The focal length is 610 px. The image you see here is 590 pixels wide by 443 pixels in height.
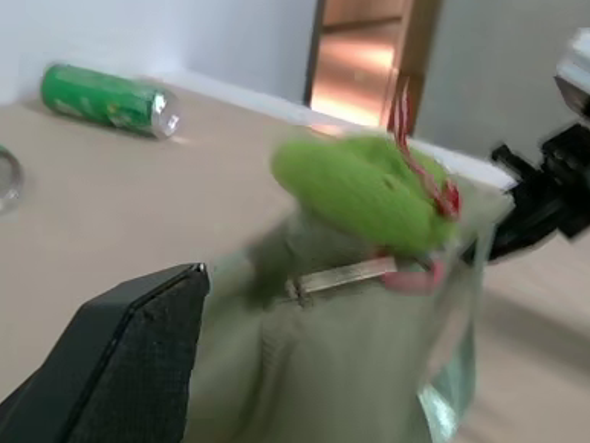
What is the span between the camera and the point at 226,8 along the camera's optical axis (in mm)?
989

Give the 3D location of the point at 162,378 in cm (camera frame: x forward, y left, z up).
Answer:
(8.3, 1.8, -2.1)

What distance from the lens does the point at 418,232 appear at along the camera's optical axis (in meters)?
0.183

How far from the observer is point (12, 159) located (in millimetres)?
483

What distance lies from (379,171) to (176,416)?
117 millimetres

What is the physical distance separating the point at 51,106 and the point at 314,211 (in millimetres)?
575

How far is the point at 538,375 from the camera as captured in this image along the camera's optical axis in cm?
37.8

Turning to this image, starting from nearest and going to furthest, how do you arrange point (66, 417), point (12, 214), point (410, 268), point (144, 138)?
point (66, 417), point (410, 268), point (12, 214), point (144, 138)

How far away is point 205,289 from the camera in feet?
0.343

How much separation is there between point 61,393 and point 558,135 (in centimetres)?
31.3

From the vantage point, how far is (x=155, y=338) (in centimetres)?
8.2

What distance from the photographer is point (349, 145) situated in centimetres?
19.8

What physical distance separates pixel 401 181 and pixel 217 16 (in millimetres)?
863

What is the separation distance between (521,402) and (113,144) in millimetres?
468

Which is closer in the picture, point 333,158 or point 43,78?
point 333,158

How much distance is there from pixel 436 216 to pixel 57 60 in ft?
2.280

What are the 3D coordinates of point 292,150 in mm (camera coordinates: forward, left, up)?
(188, 0, 22)

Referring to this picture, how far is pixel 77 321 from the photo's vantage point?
78 millimetres

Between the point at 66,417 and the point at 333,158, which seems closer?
the point at 66,417

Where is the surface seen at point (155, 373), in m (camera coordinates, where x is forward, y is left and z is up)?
(0.081, 0.018, -0.020)

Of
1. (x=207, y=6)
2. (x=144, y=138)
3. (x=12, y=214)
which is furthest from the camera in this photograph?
(x=207, y=6)

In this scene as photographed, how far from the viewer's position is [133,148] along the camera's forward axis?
24.91 inches
